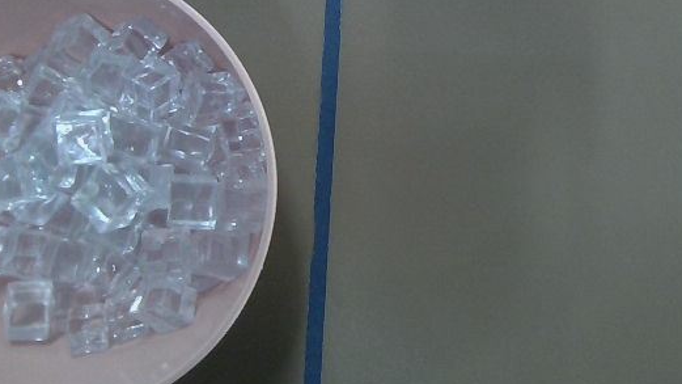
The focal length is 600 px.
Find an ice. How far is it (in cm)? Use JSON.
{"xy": [28, 303], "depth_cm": 31.4}
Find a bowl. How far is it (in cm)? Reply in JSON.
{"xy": [20, 0], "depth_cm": 29.2}
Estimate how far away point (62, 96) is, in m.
0.308
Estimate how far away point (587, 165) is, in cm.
35.7
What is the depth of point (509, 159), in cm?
35.8
